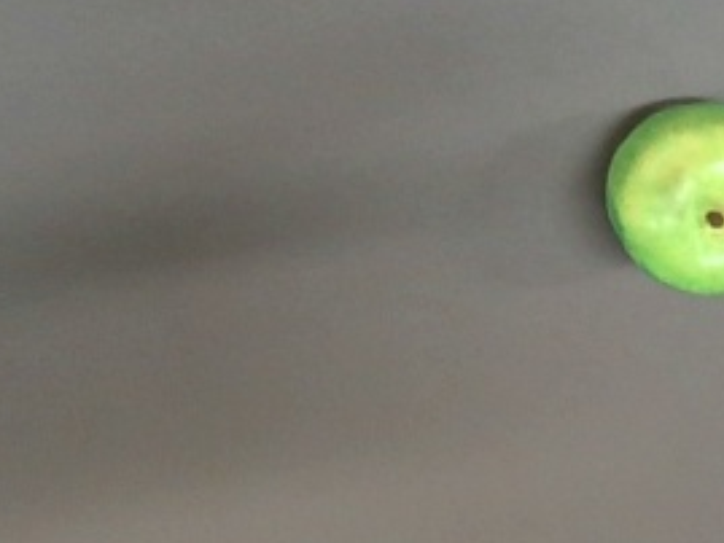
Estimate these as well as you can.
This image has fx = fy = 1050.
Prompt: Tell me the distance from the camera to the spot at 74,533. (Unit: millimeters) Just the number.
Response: 576

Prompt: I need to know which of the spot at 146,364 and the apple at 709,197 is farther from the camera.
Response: spot at 146,364

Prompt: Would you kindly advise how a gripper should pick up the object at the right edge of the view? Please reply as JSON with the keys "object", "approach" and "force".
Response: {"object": "green apple-like fruit", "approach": "move the camera to the right until the whole fruit is in view, then come down from above and close the fingers on opposite sides", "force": "gentle but firm, to avoid bruising it or letting it roll"}

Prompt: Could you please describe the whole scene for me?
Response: The photo shows a mostly empty, plain grey surface with soft, blurry shadows across it. A round green fruit that looks like an apple, with yellowish patches and a small dark brown spot, is partly cut off by the right edge of the view.

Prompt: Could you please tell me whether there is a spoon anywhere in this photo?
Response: No, there is no spoon in view.

